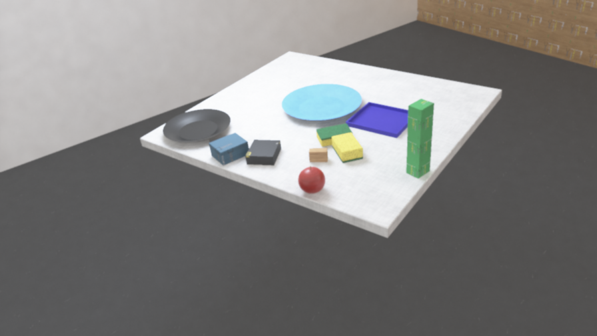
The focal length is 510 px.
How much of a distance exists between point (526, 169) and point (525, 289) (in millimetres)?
883

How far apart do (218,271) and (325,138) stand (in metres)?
1.148

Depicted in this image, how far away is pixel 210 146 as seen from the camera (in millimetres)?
1371

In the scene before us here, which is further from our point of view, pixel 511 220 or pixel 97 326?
pixel 511 220

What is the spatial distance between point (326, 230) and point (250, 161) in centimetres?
119.1

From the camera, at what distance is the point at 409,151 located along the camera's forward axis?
1.206 meters

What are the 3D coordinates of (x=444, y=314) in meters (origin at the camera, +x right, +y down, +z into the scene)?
(0.568, 0.568, 1.980)

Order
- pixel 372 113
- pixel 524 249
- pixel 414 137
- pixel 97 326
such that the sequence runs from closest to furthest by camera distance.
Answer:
pixel 414 137 → pixel 372 113 → pixel 97 326 → pixel 524 249

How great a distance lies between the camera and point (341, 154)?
1299 mm

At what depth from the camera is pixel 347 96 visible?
1602 millimetres

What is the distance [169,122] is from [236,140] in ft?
0.948

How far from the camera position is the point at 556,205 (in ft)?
8.043

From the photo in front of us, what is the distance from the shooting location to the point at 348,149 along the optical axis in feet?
4.259

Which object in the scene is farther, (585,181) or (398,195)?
(585,181)

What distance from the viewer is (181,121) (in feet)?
5.129

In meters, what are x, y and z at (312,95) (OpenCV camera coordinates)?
(0.044, -0.235, 1.640)

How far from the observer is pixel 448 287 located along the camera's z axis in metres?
2.089
